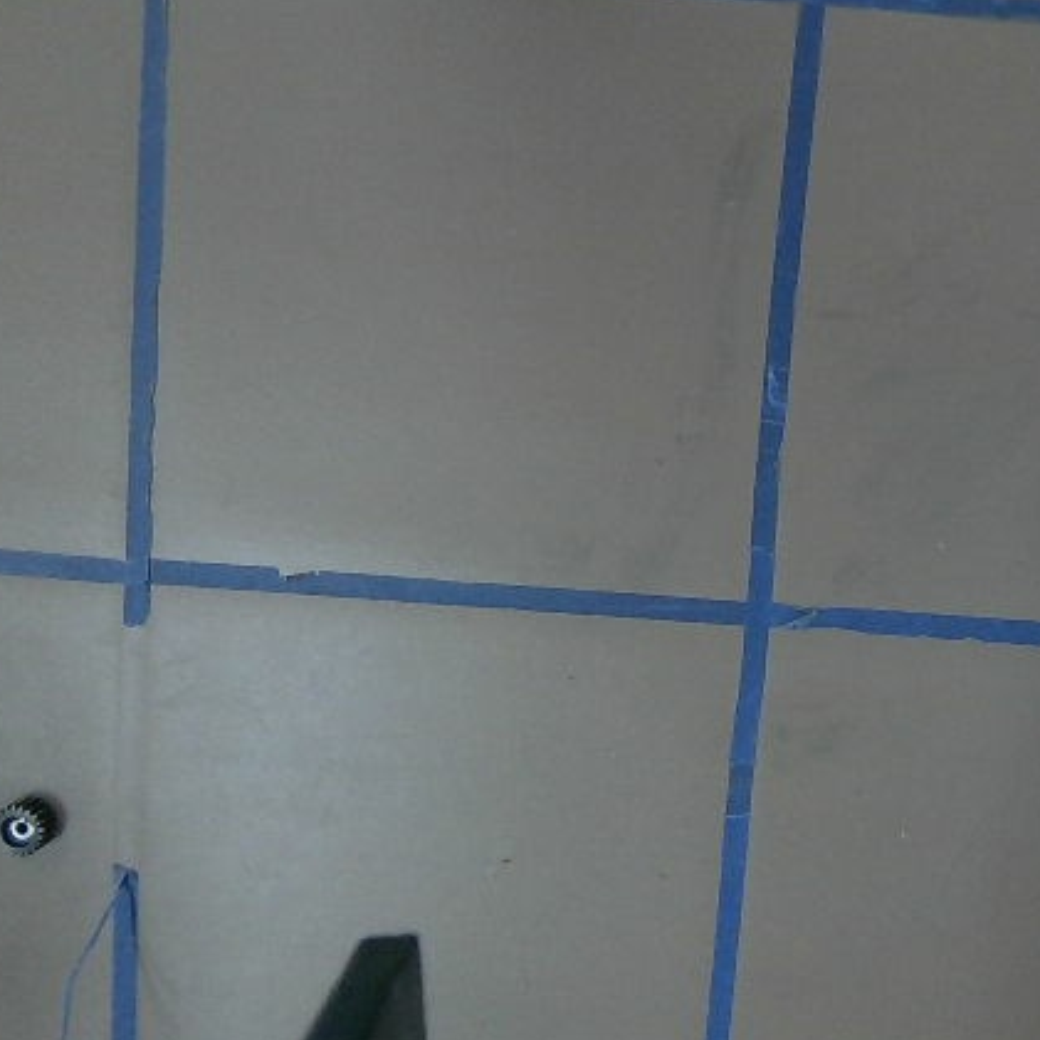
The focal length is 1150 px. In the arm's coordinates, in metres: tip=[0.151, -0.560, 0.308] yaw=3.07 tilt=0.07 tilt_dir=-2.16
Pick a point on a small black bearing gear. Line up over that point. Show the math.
Small black bearing gear: pixel (28, 823)
Spot straight below the gripper: (686, 646)
Error right in the picture ~ -0.264 m
Error up in the picture ~ -0.064 m
Picture right, in the arm's axes = (cos(yaw), sin(yaw)) = (cos(3.07), sin(3.07)) = (-0.997, 0.072)
Picture up, in the arm's axes = (-sin(yaw), cos(yaw)) = (-0.072, -0.997)
Move = error right * picture right + error up * picture up = -0.264 * (-0.997, 0.072) + (-0.064) * (-0.072, -0.997) = (0.268, 0.045) m
Target = tip + move = (0.151, -0.560) + (0.268, 0.045) = (0.419, -0.515) m
Distance to move = sqrt(0.268**2 + 0.045**2) = 0.272 m
Lined up already (within 0.02 m)? 0.272 >= 0.02, so no
